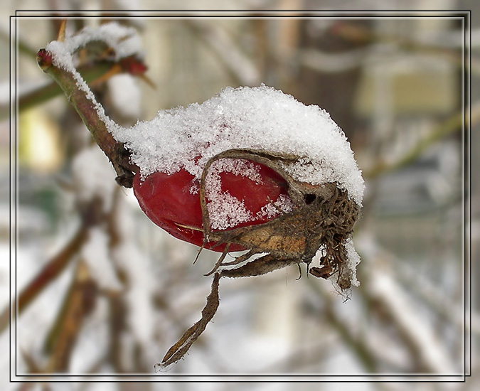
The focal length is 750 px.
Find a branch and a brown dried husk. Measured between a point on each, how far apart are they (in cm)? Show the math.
Branch: at (90, 119), depth: about 7.9 cm
Brown dried husk: at (279, 237), depth: about 7.8 cm
Difference in the image plane: about 2.3 cm
Depth difference = 7.9 - 7.8 = 0.1 cm
Straight-line distance = sqrt(difference in the image plane^2 + depth difference^2) = sqrt(2.3^2 + 0.1^2) = 2.3 cm
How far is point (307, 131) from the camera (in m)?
0.077
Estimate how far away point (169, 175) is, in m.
0.078
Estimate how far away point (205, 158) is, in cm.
7.6
